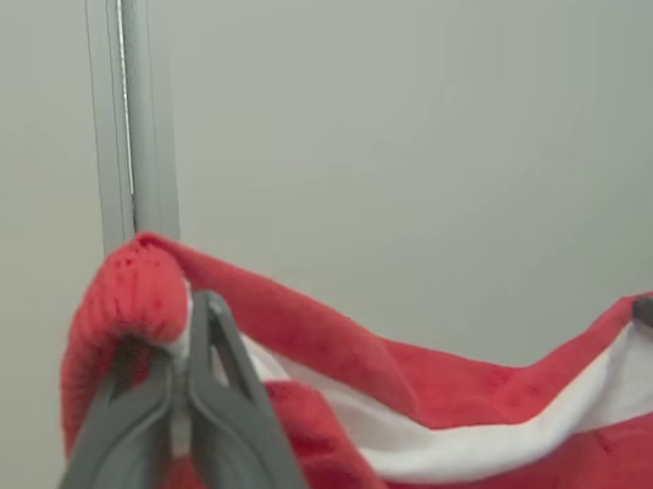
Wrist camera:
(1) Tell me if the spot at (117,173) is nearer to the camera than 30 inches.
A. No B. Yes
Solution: B.
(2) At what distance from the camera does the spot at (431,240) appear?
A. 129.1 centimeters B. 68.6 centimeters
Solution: B.
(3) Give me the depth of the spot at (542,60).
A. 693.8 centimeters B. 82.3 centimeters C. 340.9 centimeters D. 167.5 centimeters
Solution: B.
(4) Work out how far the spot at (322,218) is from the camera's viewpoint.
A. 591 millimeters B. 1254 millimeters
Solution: A.
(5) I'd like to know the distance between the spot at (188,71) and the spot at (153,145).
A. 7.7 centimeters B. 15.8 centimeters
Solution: A.
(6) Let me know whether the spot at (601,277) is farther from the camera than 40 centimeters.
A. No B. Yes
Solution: B.
